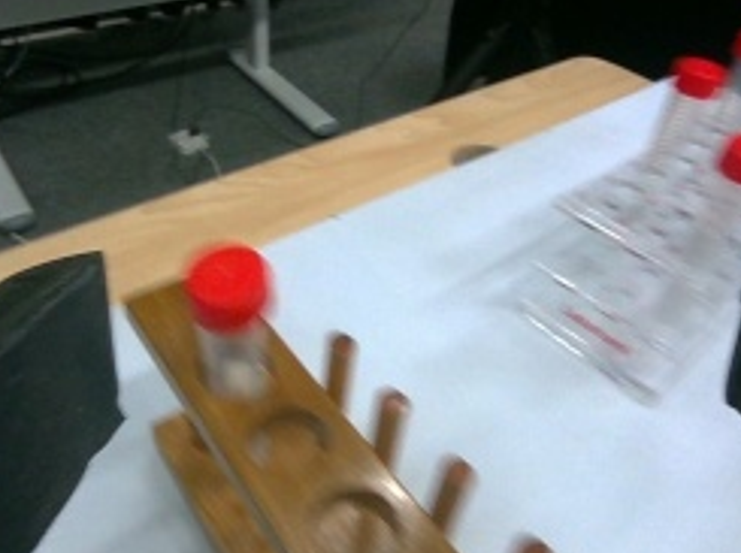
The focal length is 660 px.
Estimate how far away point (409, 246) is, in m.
0.382
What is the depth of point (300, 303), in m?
0.339
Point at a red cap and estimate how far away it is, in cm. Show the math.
Position in the image: (228, 279)
Endpoints: (186, 288), (267, 288)
Apparent size = 267 − 186 = 81 px
Physical size ≈ 1.9 cm
Depth = focal length × physical size ÷ apparent size = 660 × 1.9 ÷ 81 = 15.5 cm
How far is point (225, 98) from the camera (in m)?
1.762
